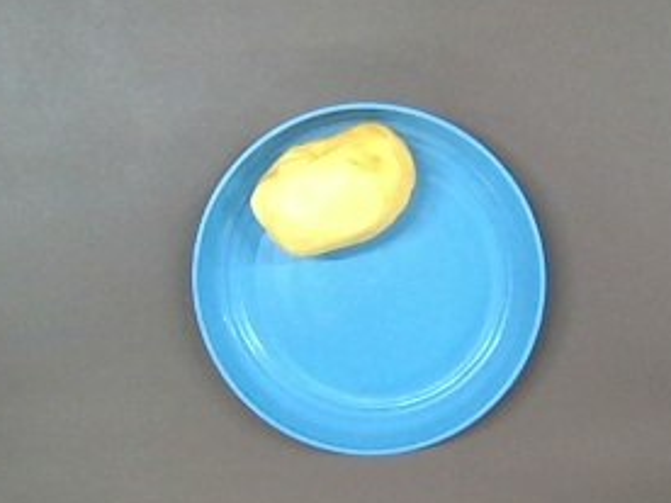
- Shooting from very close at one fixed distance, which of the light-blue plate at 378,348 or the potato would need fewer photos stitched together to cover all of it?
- the potato
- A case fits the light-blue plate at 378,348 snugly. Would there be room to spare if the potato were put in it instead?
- yes
